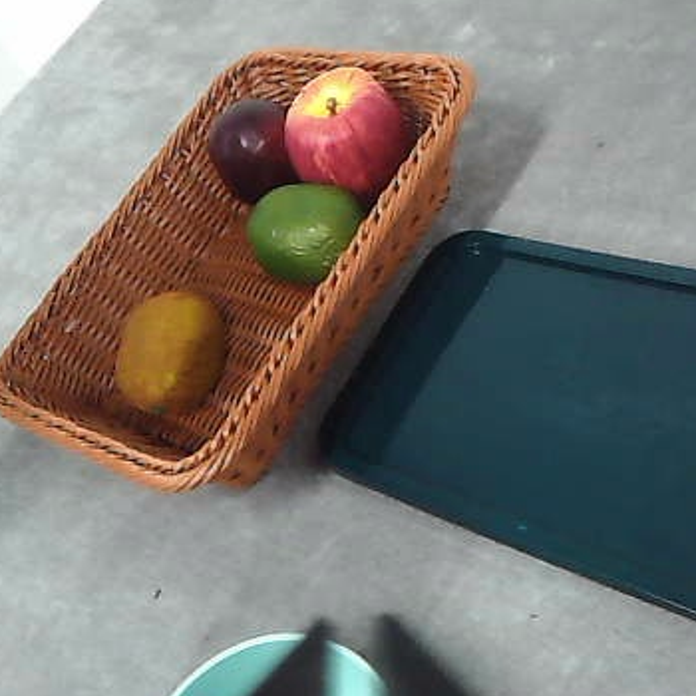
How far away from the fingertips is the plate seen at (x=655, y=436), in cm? The plate seen at (x=655, y=436) sits 30.7 centimetres from the gripper's fingertips.
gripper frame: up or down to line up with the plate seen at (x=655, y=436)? In the gripper frame, pointing straight at the plate seen at (x=655, y=436) requires the gripper to move down.
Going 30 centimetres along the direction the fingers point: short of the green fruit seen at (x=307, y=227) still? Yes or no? yes
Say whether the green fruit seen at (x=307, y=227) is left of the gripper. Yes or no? yes
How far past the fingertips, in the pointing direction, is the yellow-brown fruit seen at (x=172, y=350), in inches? Only counting the approach direction, the yellow-brown fruit seen at (x=172, y=350) is forward of the fingertip plane by 14.1 inches.
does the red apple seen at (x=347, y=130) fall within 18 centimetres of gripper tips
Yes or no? no
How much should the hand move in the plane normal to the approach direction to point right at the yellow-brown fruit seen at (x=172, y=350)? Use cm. The alignment correction needed for the yellow-brown fruit seen at (x=172, y=350) in the gripper frame is 9.6 centimetres left and 6.1 centimetres down.
